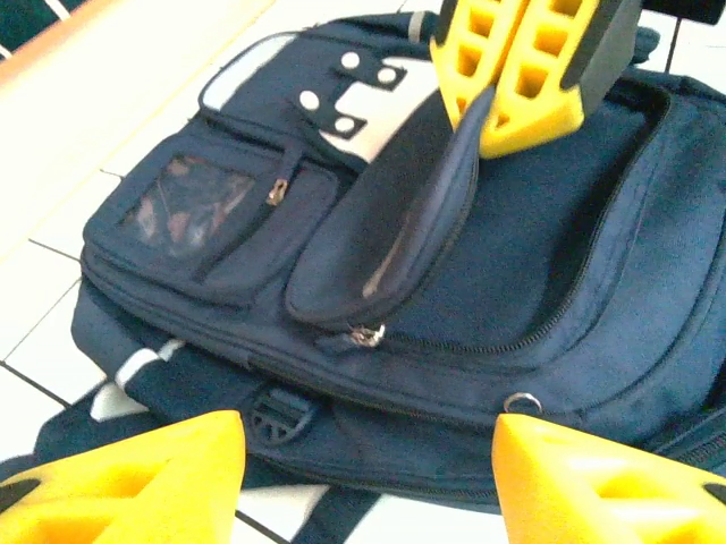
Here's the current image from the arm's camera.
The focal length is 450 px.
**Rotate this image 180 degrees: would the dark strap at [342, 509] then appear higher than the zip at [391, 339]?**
yes

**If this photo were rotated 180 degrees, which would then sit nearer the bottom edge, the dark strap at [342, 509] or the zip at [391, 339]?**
the zip

